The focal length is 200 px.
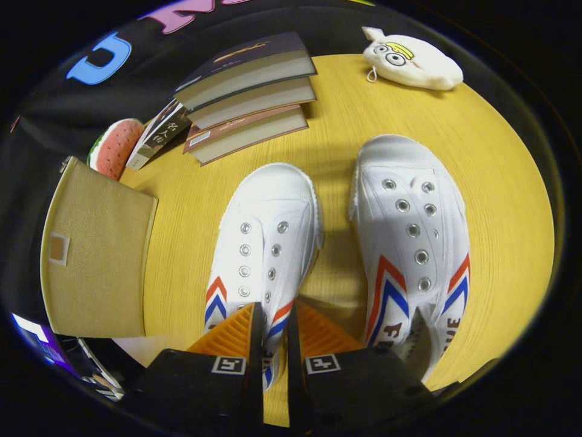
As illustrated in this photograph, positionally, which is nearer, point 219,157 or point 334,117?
point 334,117

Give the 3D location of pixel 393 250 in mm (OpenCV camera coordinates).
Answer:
(63, 21, 109)

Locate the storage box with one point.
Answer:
(95, 255)

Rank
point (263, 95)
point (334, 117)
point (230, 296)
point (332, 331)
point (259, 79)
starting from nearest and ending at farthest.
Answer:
point (332, 331) < point (230, 296) < point (259, 79) < point (263, 95) < point (334, 117)

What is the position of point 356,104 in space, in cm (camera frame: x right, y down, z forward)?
(9.4, -18.2, 22.4)

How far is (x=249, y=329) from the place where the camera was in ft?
0.32

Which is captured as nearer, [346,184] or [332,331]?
[332,331]

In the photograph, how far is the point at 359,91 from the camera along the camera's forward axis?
23.3cm

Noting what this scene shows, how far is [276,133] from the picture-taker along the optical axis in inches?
9.38

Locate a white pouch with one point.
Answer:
[413,60]

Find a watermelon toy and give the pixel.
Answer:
(114, 145)

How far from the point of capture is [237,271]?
144 millimetres

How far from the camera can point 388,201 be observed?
0.400 ft

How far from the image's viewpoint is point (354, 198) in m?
0.15

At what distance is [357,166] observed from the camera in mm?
147

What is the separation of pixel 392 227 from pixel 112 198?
0.33 m

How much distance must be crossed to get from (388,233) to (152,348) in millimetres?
381

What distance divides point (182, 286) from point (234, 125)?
24.4 centimetres

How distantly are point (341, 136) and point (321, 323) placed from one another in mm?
216

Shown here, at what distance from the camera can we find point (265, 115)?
20.8 cm
